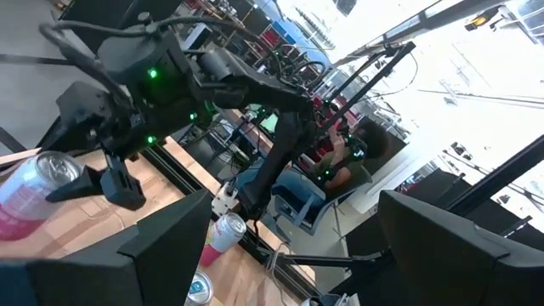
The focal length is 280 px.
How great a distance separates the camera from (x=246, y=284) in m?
0.68

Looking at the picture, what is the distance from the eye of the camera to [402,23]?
2859 mm

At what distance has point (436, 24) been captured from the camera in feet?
7.67

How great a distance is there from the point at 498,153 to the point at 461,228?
4925mm

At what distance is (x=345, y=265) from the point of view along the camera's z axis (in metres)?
0.75

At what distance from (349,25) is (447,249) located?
5182mm

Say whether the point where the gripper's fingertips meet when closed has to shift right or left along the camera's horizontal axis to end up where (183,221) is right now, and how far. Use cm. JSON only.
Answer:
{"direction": "left", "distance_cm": 3.6}

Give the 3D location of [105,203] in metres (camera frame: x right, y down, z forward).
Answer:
(-0.334, 0.096, 0.544)

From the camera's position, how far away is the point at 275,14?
4.75m

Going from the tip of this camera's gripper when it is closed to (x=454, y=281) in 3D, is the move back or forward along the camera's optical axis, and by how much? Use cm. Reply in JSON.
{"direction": "back", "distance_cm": 4.0}

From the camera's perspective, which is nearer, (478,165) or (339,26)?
(478,165)

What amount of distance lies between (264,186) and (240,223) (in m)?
0.12

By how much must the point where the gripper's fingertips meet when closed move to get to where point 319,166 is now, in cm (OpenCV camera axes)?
(33.0, 6.3, 195.9)

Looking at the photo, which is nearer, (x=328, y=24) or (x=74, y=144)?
(x=74, y=144)

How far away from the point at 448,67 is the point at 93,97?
5.09 m

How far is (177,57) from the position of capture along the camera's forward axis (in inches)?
11.53

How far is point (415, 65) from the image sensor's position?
4.81m

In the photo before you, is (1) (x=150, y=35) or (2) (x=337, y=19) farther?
(2) (x=337, y=19)

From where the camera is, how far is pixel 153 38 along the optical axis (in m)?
0.28

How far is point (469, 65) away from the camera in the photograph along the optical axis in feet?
12.59

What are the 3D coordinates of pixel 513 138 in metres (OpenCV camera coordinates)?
(3.177, -0.215, 3.604)

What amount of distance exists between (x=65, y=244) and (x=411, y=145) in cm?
514.2

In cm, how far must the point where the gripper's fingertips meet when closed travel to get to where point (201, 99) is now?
25.4

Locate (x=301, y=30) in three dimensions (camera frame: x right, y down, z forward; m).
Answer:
(0.480, -2.183, 4.789)

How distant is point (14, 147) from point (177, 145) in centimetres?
118.8

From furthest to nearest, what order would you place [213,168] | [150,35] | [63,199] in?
[213,168] → [63,199] → [150,35]

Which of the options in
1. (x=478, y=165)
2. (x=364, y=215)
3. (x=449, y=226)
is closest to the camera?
(x=449, y=226)
